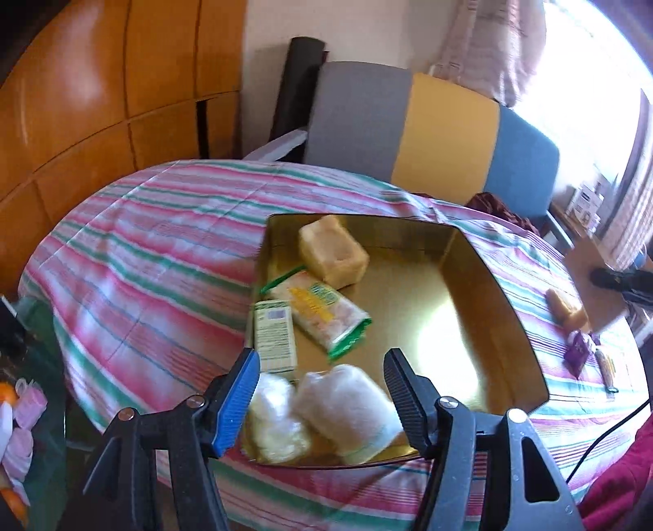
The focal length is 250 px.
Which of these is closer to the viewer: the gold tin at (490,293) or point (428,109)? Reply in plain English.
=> I'd say the gold tin at (490,293).
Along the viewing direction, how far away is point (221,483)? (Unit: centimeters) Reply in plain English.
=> Roughly 13.9 centimeters from the viewpoint.
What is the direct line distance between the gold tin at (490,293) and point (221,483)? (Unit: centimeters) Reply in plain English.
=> Roughly 34.3 centimeters.
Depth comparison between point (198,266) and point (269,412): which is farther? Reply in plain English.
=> Point (198,266) is further.
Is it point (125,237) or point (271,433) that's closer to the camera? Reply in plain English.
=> Point (271,433) is the nearer one.
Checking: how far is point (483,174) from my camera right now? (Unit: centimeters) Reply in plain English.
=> Maybe 77.6 centimeters.
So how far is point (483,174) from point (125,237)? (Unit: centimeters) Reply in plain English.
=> roughly 113.6 centimeters
